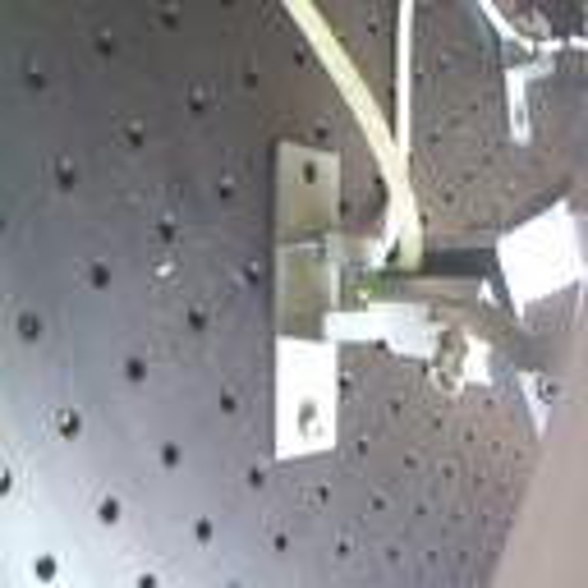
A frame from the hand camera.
Q1. Where along the depth axis is point (48, 273), counting from the camera? Tell me briefly.
A1. Close to 12.8cm.

Q2. Can you tell how far point (420, 144) is from the camera? Answer in a sentence.
A2. I'd estimate 23.0cm.

Q3. Work out how far point (250, 268) is from point (461, 498). Tell me briefly.
A3. Straight line: 16.2cm.

Q4. how far away is point (245, 39) from the camera in this shot
Tell me briefly.
A4. Roughly 16.9cm.

Q5. So how far away from us is point (461, 498) in this picture? Tell me briefly.
A5. Roughly 25.2cm.

Q6. Please report the distance between the lens and point (29, 562). Tell me briefly.
A6. Approximately 12.3cm.

Q7. What's the range from the camera to point (20, 241)? Tell me briefly.
A7. 12.4cm, roughly.

Q8. Estimate the distance between the camera and point (250, 268). Answer in a sentence.
A8. Point (250, 268) sits about 17.4cm away.

